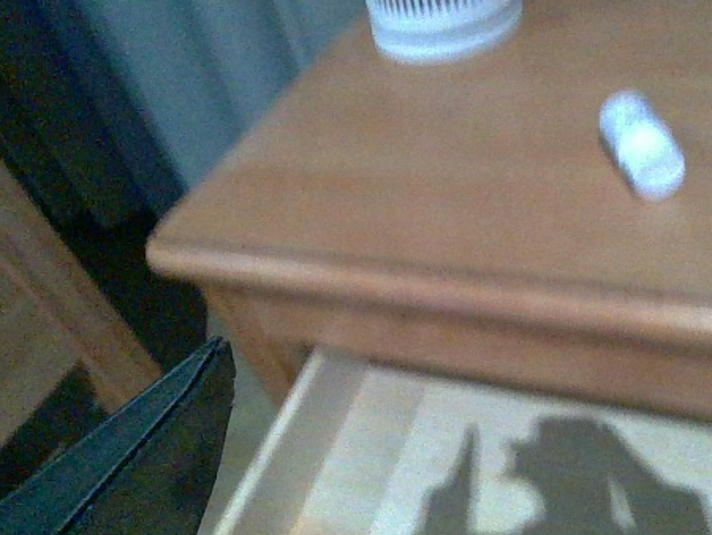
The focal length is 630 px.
In image space, the end effector points at the drawer at column 391, row 481 after moving down.
With respect to the fingers, the drawer at column 391, row 481 is located on the left.
The depth at the drawer at column 391, row 481 is 406 mm.
